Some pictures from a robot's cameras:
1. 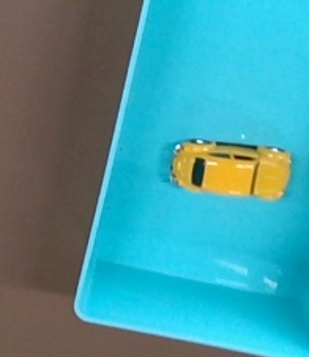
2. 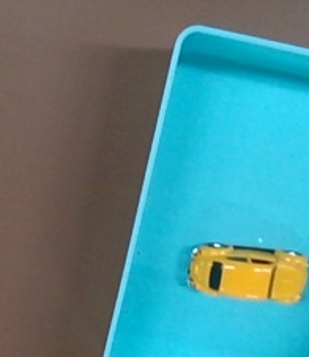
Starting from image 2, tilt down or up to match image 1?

down

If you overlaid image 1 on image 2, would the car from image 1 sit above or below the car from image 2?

above

